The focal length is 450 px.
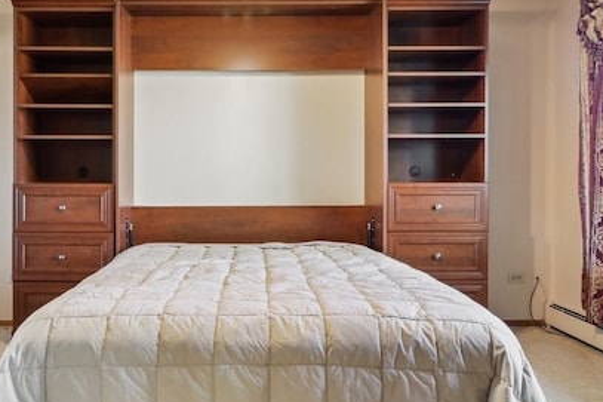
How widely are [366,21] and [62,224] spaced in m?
2.49

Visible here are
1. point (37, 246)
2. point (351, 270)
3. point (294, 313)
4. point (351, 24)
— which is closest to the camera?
point (294, 313)

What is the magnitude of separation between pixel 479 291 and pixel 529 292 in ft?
2.58

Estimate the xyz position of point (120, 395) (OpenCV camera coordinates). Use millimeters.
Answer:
(-545, 580, 1297)

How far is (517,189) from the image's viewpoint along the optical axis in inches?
141

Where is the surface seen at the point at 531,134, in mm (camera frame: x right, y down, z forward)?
(1670, -507, 3574)

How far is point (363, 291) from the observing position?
1.73 m

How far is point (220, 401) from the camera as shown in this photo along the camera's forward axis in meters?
1.33

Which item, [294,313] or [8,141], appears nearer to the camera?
[294,313]

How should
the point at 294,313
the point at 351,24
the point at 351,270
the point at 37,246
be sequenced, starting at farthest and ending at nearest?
1. the point at 351,24
2. the point at 37,246
3. the point at 351,270
4. the point at 294,313

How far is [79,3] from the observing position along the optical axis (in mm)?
2651

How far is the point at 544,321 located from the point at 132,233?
10.1ft

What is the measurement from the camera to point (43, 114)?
118 inches

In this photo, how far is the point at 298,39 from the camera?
3146 millimetres

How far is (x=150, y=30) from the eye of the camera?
9.79ft

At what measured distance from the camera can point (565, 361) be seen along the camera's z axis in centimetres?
296

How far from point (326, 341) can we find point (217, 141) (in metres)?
2.07

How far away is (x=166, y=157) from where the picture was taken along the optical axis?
3099 mm

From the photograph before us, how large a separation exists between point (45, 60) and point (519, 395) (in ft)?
10.8

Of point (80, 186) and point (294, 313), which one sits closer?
point (294, 313)

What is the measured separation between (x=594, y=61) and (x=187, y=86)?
8.50ft

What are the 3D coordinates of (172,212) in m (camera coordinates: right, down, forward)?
(-0.92, 0.08, 3.06)

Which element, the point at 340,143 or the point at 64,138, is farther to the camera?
the point at 340,143
